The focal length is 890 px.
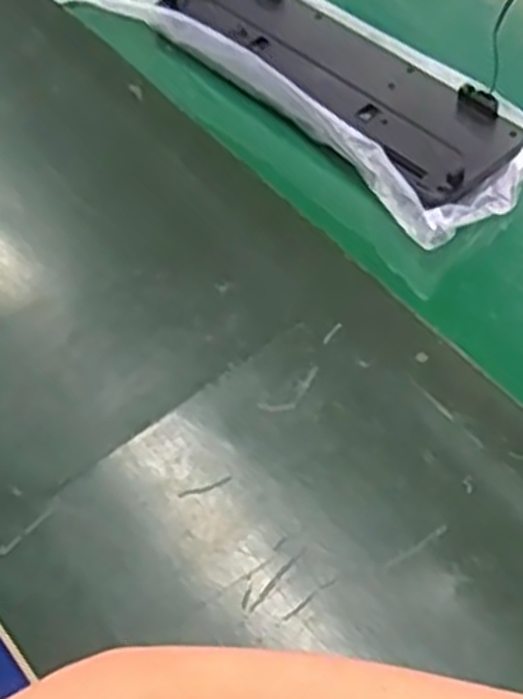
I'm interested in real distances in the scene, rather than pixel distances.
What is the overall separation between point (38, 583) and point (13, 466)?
0.082m

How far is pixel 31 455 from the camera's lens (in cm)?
58.8

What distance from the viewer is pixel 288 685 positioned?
1.346 ft

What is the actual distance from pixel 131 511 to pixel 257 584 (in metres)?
0.096

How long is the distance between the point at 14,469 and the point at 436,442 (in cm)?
26.9

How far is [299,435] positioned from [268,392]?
40mm

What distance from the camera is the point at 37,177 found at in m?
0.758

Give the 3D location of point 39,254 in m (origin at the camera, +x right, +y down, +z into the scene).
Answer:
(-0.162, -0.065, 0.704)

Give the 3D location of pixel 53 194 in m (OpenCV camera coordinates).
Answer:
(-0.158, -0.115, 0.745)

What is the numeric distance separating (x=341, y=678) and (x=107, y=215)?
432mm

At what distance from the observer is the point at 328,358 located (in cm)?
60.8

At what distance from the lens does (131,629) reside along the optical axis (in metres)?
0.509

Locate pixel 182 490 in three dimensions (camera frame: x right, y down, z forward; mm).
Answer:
(-48, 91, 561)

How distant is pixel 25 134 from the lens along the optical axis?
78.9 centimetres

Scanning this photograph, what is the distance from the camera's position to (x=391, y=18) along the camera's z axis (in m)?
1.323

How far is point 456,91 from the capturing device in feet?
2.446

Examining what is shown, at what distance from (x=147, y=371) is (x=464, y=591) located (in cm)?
25.9

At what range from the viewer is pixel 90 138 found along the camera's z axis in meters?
0.771
